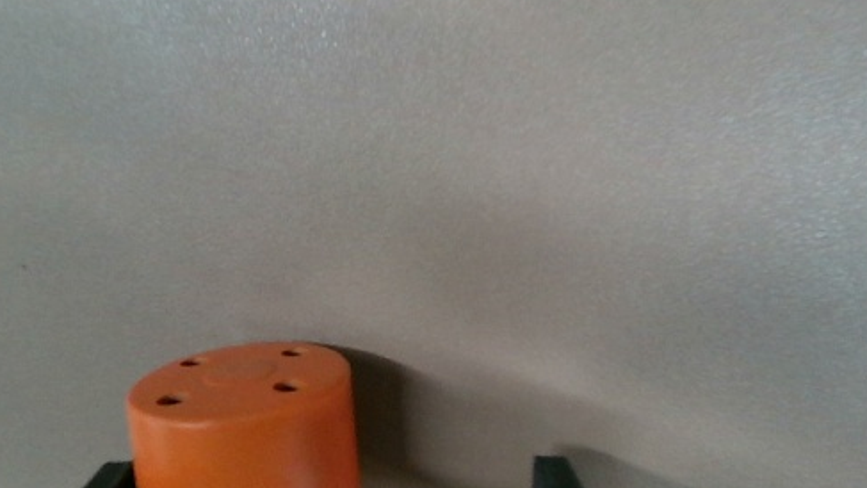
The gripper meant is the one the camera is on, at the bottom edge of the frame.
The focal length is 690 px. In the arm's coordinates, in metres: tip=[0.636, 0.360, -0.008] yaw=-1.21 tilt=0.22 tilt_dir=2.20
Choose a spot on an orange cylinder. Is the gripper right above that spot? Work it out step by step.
Orange cylinder: pixel (246, 485)
Spot straight below the gripper: (339, 477)
Offset right in the image ≈ -0.005 m
Offset up in the image ≈ 0.021 m
Image right, in the arm's axes = (cos(yaw), sin(yaw)) = (cos(-1.21), sin(-1.21)) = (0.353, -0.936)
Image up, in the arm's axes = (-sin(yaw), cos(yaw)) = (0.936, 0.353)
Move = offset right · image right + offset up · image up = -0.005 · (0.353, -0.936) + 0.021 · (0.936, 0.353) = (0.018, 0.012) m
Goal = tip + move = (0.636, 0.360) + (0.018, 0.012) = (0.654, 0.372) m
Length of the move = √(0.018² + 0.012²) = 0.022 m
Lined up (within 0.02 m)? 0.022 ≥ 0.02, so no
